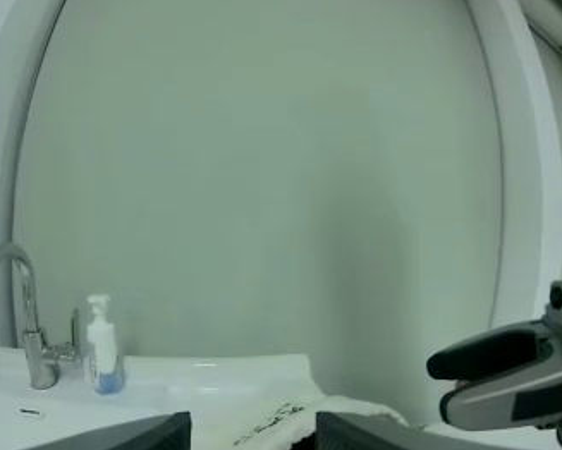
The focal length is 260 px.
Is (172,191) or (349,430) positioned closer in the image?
(349,430)

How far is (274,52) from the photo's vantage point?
0.699 m

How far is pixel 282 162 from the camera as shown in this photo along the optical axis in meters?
0.664

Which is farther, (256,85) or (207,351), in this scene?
(256,85)

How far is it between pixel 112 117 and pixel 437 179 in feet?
3.076

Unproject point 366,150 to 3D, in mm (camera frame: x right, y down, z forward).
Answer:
(238, -213, 724)

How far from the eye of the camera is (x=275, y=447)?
161mm

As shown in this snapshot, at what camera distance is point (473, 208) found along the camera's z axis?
0.814m

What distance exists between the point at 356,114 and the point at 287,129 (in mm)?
214

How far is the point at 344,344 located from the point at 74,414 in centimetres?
64.4

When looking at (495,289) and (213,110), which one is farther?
(495,289)

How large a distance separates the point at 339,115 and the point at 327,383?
0.749 metres

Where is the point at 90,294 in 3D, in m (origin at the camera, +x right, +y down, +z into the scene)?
(-0.466, 0.151, 0.520)

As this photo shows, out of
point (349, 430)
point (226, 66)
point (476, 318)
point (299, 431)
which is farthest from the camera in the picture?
point (476, 318)

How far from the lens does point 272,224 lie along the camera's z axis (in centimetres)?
63.9

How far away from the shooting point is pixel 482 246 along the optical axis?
2.669 feet

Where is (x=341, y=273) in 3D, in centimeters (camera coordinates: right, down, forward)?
(16.0, 12.5, 66.8)

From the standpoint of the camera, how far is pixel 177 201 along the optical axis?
0.596 meters

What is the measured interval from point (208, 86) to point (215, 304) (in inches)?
21.96

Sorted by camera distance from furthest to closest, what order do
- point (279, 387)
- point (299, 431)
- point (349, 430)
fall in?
point (279, 387), point (299, 431), point (349, 430)

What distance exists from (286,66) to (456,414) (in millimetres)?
811

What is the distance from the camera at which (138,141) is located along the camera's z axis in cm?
59.3

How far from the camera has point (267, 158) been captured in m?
0.656
